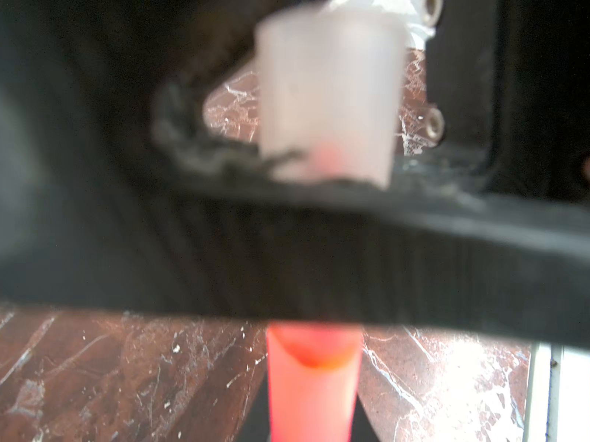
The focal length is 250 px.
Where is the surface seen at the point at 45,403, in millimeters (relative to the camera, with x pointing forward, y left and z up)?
(239, 225, -155)

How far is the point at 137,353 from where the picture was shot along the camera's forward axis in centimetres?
25.1

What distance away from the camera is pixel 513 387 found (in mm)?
201

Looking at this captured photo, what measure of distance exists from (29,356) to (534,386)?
1.544 ft

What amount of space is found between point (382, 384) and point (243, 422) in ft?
0.63

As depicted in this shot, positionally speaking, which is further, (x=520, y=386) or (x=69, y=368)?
(x=69, y=368)

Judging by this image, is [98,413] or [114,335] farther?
[114,335]

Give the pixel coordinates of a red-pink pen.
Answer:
[313,390]

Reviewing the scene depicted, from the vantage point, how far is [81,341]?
10.39 inches

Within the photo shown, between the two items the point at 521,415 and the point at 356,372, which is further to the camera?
the point at 521,415

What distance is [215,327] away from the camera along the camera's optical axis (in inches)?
10.04

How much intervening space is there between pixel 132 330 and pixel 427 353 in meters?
0.29

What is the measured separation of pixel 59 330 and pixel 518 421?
0.43m

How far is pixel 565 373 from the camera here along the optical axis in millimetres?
201

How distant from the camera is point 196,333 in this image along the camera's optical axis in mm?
255

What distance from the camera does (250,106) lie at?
0.44m

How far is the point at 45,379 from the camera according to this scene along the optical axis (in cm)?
24.9

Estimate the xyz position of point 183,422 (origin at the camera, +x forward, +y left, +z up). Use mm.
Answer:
(218, 94, -161)

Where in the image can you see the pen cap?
[326,95]
